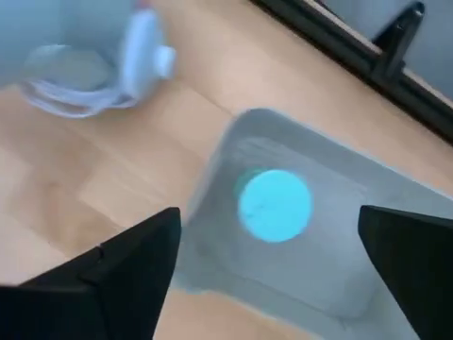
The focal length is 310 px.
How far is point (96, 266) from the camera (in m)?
0.064
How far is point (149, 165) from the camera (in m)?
0.279
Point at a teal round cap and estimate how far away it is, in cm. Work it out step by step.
Position in the image: (275, 205)
Edge pixels: (275, 169), (275, 242)
Size in pixels = 242 - 169 = 73 px
Actual size ≈ 4.4 cm
Depth = focal length * actual size / size in pixels = 310 * 4.4 / 73 = 18.7 cm
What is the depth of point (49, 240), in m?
0.274
